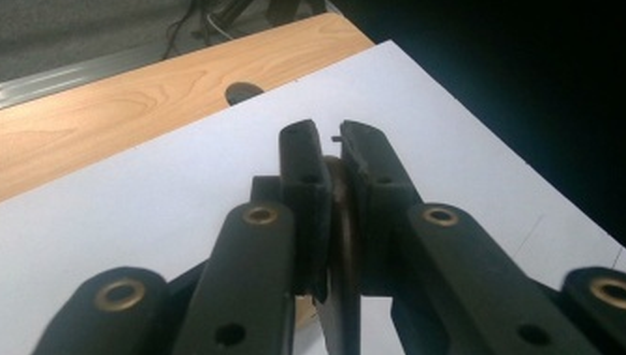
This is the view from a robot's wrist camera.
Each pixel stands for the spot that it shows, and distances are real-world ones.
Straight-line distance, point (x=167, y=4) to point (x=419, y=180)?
1394mm.
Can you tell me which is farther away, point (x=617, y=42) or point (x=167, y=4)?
Point (x=167, y=4).
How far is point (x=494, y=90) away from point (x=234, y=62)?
469mm.
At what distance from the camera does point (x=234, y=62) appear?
477mm.
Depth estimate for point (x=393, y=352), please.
315mm.
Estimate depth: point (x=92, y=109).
373mm.
